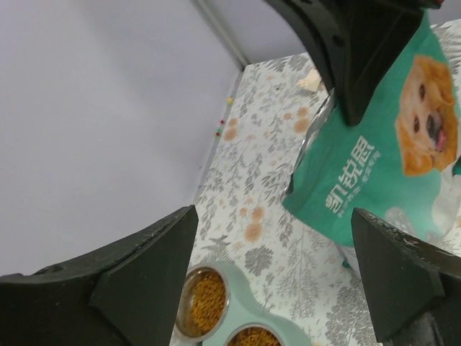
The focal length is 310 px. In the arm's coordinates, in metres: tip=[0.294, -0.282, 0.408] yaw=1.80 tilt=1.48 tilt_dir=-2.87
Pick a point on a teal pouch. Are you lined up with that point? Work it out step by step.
Teal pouch: at (376, 166)
Going straight down, the gripper lands at: (400, 326)
Gap right in the image ≈ 0.042 m (measured in the arm's xy plane; from this camera angle, the point appears left of the landing spot)
Gap up in the image ≈ 0.079 m
Image right, in the arm's axes = (cos(yaw), sin(yaw)) = (cos(1.80), sin(1.80)) = (-0.227, 0.974)
Image up, in the arm's axes = (-sin(yaw), cos(yaw)) = (-0.974, -0.227)
Move = gap right * image right + gap up * image up = 0.042 * (-0.227, 0.974) + 0.079 * (-0.974, -0.227) = (-0.086, 0.023) m
Target = tip + move = (0.294, -0.282) + (-0.086, 0.023) = (0.208, -0.259) m
Distance to move = sqrt((-0.086)^2 + 0.023^2) = 0.089 m
Lined up (within 0.02 m)? 0.089 >= 0.02, so no
